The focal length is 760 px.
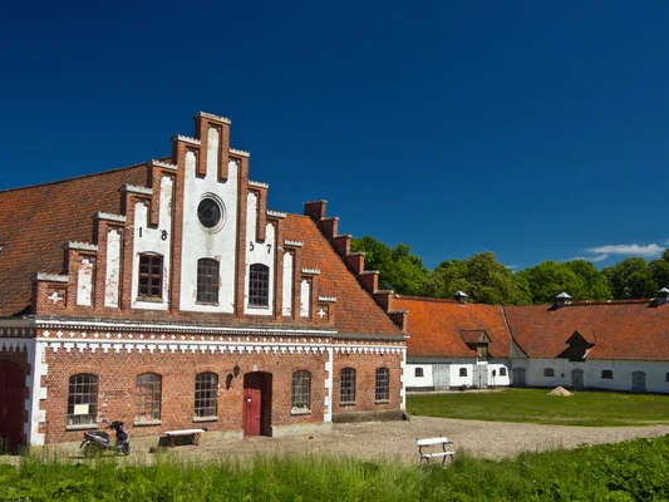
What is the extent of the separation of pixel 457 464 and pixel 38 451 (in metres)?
11.3

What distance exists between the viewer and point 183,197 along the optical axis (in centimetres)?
2580

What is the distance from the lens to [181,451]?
23520 mm

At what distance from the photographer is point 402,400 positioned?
3486cm

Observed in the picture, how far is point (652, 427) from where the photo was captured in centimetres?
3251

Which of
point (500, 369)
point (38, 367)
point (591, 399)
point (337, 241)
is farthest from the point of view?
point (500, 369)

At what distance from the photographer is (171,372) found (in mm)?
25085

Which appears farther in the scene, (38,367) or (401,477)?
(38,367)

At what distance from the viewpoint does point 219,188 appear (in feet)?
88.4

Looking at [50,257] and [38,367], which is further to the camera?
[50,257]

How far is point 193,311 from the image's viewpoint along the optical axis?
1021 inches

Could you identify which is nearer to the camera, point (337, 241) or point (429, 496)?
point (429, 496)

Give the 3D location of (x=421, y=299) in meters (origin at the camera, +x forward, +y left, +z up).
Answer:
(59.25, -6.79, -3.79)

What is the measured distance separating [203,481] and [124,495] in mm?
1657

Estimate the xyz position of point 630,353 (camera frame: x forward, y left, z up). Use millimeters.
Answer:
(56190, -22053, -7617)

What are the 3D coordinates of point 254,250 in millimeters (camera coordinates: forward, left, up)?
(27997, 2973, 22)

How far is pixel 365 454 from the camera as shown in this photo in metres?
23.4

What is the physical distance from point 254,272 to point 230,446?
6.33 m

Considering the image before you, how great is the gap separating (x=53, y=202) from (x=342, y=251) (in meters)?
14.1

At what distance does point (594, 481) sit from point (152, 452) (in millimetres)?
13594

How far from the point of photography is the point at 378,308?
117ft

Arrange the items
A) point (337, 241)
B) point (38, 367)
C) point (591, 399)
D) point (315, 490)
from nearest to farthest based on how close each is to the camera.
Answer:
1. point (315, 490)
2. point (38, 367)
3. point (337, 241)
4. point (591, 399)

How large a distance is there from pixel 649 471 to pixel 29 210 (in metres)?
24.9
